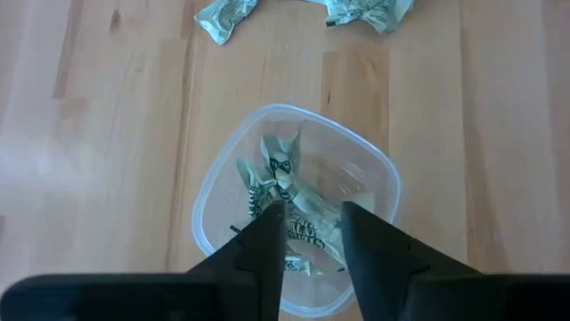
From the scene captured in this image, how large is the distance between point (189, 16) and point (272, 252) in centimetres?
21.4

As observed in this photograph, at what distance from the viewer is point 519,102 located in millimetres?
169

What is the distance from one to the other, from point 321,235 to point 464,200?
8.9cm

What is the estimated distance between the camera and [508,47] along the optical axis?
0.573 feet

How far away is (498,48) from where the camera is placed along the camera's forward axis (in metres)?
0.176

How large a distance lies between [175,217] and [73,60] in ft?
0.528

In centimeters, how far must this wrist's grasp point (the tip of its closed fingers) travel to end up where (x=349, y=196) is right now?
7.4

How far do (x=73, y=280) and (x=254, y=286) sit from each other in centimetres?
2.8

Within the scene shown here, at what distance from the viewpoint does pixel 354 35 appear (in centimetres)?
19.4

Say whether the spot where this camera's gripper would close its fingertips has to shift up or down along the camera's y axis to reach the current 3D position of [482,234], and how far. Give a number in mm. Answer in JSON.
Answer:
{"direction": "down", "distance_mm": 22}

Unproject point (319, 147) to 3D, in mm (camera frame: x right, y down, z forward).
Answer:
(20, -10, 186)

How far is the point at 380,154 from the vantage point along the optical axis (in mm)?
177

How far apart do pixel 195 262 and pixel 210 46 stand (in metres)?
0.153

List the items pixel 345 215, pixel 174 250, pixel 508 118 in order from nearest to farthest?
pixel 345 215
pixel 508 118
pixel 174 250

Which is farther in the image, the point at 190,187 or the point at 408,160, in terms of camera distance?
the point at 190,187

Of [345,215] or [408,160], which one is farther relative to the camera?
[408,160]

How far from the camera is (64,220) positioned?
0.212m

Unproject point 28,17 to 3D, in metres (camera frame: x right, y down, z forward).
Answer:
(-0.227, -0.127, 0.250)

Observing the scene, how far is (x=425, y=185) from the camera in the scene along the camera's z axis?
0.171 meters

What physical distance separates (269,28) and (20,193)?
0.753ft

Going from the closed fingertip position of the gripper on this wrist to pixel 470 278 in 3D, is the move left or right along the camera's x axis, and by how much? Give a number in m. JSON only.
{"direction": "right", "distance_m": 0.017}

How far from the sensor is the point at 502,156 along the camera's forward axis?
166 mm

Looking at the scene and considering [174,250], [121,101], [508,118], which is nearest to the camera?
[508,118]

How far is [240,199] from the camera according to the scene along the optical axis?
0.624ft

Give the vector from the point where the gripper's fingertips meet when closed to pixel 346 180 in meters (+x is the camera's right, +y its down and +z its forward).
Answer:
(0.027, -0.008, 0.070)

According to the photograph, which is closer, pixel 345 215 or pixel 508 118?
pixel 345 215

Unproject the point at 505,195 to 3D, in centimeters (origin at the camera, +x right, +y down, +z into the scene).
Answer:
(12.4, 1.9, 16.3)
